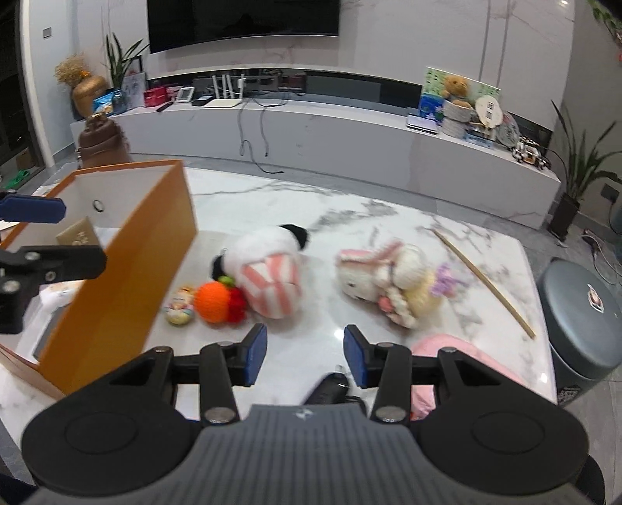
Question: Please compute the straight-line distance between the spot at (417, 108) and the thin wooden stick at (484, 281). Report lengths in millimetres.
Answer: about 1285 millimetres

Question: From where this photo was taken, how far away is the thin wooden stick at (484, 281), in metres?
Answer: about 0.343 metres

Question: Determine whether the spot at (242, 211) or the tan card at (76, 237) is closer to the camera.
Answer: the tan card at (76, 237)

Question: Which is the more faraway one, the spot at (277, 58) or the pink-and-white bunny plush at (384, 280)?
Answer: the spot at (277, 58)

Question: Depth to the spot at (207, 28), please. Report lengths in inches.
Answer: about 44.9 inches

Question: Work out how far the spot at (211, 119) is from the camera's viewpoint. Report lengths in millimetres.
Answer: about 1363 millimetres

